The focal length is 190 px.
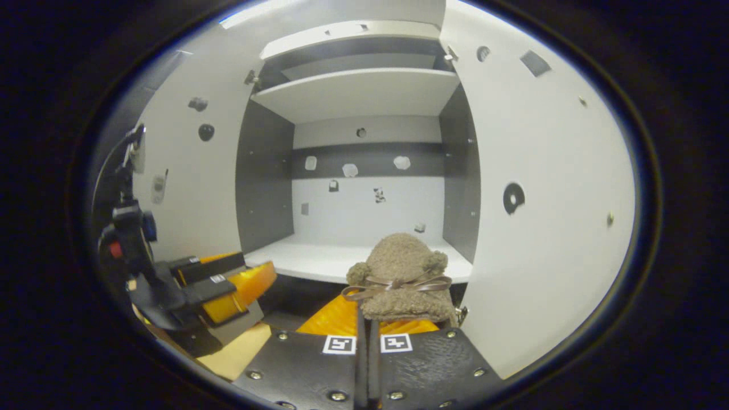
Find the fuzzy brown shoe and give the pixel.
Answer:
(399, 278)

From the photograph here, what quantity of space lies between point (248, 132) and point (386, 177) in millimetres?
419

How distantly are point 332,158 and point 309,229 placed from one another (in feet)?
0.931

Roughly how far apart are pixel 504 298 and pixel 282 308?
1.691 feet

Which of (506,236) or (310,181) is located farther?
(310,181)

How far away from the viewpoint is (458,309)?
0.887ft

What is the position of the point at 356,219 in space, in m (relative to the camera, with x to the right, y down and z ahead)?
(-0.028, 0.036, 0.577)

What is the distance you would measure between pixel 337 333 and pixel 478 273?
26.8cm

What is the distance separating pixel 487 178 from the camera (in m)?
0.226

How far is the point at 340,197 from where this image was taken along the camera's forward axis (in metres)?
0.575

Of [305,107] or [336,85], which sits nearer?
[336,85]

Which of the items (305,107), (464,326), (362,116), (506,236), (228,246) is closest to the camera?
(506,236)

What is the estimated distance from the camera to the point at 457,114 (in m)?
0.328

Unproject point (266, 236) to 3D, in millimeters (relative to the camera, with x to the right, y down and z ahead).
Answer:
(-274, 83, 447)

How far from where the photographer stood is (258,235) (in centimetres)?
41.2

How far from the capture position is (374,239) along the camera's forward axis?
561mm

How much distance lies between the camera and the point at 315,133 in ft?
1.820

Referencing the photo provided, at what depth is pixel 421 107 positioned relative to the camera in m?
0.444
